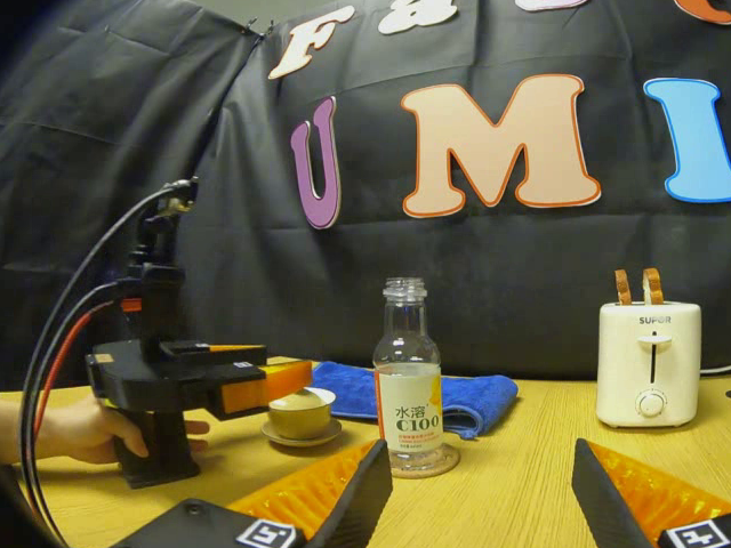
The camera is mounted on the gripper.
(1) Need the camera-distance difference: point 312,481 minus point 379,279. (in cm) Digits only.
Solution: -64.0
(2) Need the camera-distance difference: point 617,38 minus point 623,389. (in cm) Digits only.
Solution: 16.0
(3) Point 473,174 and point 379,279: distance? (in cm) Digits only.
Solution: 30.2
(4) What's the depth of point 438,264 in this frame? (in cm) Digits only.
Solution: 68.0
